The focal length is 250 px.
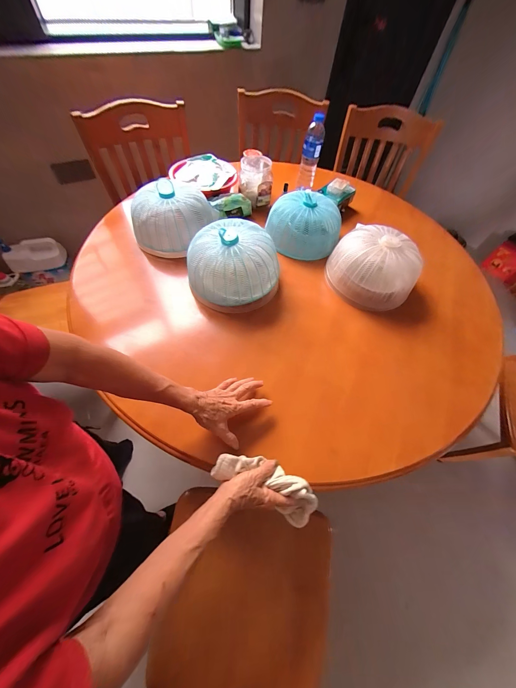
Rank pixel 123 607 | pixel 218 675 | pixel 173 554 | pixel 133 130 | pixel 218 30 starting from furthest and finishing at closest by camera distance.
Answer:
pixel 218 30 > pixel 133 130 > pixel 218 675 > pixel 173 554 > pixel 123 607

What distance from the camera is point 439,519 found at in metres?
1.325

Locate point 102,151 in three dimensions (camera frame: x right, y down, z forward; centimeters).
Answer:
(-59.8, -73.9, 95.5)

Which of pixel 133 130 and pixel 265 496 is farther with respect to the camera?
pixel 133 130

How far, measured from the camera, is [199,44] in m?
1.298

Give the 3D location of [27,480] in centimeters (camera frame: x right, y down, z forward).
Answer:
(-20.1, 11.9, 21.7)

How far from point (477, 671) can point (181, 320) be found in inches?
96.81

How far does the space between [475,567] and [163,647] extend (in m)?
1.392

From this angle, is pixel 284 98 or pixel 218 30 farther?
pixel 218 30

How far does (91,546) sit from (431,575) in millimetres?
1658

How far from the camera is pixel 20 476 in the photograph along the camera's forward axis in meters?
0.212

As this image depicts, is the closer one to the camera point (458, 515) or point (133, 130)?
point (133, 130)

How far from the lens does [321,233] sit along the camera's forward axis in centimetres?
76.6

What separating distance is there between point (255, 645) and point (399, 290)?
37.15 inches

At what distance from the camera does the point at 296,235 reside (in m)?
0.746

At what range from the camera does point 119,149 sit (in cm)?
100.6

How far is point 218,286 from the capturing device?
626mm

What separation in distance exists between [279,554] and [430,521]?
1138mm

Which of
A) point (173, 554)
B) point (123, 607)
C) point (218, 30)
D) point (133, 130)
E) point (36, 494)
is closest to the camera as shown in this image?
point (36, 494)

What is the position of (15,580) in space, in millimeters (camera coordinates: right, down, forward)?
(-179, 174, 184)

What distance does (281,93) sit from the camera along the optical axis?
112.7 cm

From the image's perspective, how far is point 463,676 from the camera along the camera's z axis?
0.963 meters

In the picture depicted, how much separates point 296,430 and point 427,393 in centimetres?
32.0
